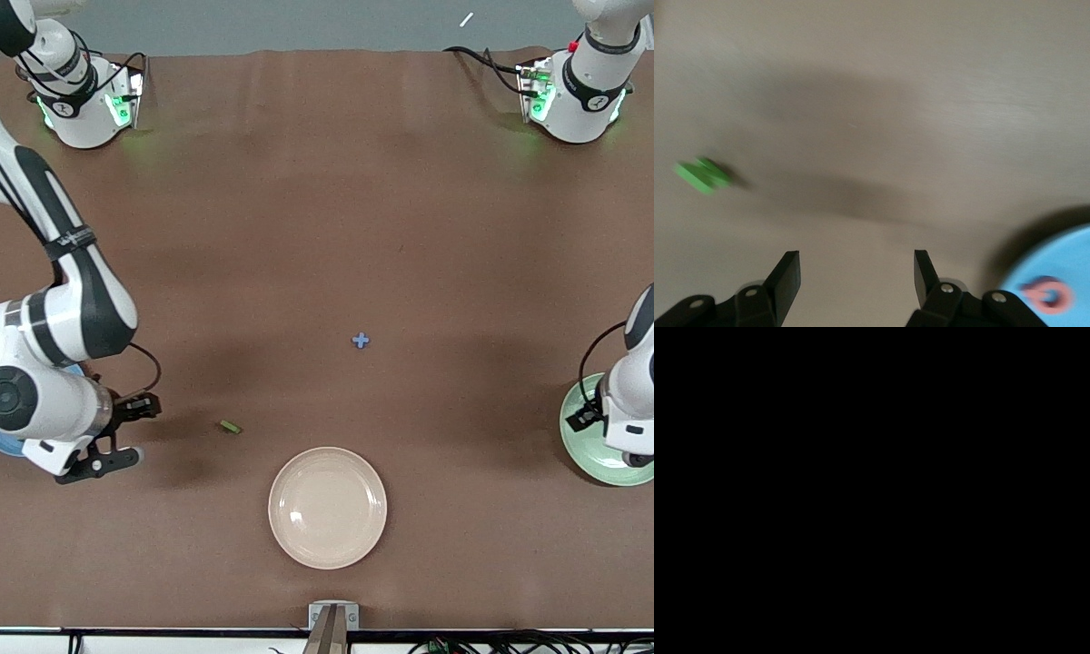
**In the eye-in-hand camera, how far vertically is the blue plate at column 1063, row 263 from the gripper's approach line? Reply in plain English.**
Should be 1.1 inches down.

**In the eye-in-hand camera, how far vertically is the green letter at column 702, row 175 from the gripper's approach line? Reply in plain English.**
Should be 1.8 inches up.

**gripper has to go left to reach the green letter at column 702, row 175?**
Yes

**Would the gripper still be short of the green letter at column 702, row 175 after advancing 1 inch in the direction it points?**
Yes

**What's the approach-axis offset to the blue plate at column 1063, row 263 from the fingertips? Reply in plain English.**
Around 2.0 inches to go.

